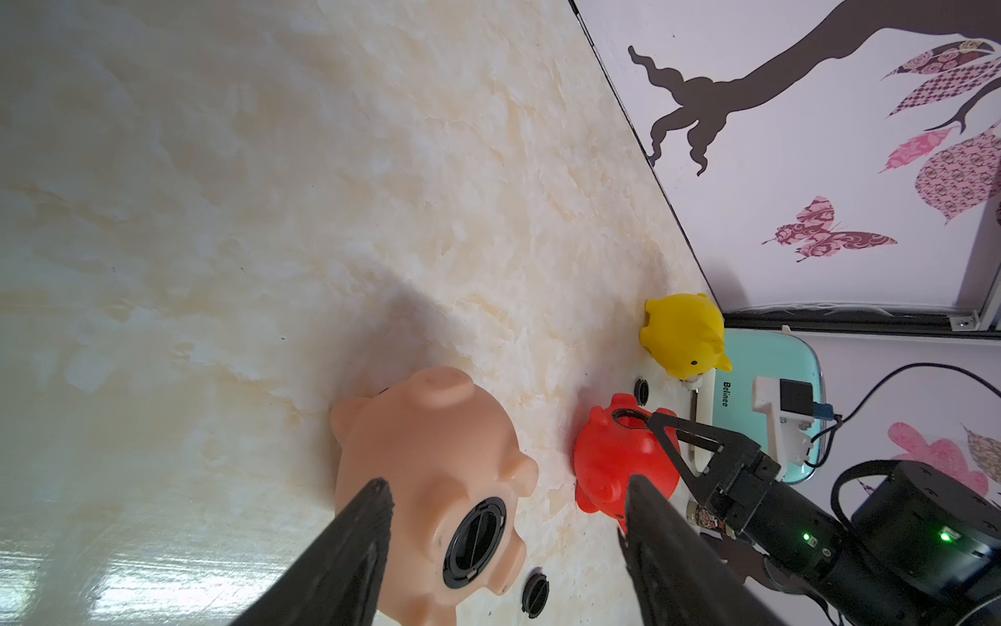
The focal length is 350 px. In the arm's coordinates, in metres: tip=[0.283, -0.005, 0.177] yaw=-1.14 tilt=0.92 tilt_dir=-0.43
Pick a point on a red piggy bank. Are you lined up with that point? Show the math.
Red piggy bank: pixel (617, 450)
Spot straight below the gripper: (311, 404)
Gap right in the picture ≈ 0.272 m
Gap up in the picture ≈ -0.076 m
Picture right, in the arm's axes = (cos(yaw), sin(yaw)) = (cos(-1.14), sin(-1.14)) = (0.418, -0.909)
Picture up, in the arm's axes = (-sin(yaw), cos(yaw)) = (0.909, 0.418)
Move = gap right * picture right + gap up * picture up = 0.272 * (0.418, -0.909) + (-0.076) * (0.909, 0.418) = (0.045, -0.279) m
Target = tip + move = (0.283, -0.005) + (0.045, -0.279) = (0.328, -0.284) m
Length of the move = sqrt(0.045^2 + (-0.279)^2) = 0.283 m
Lined up (within 0.02 m)? 0.283 >= 0.02, so no
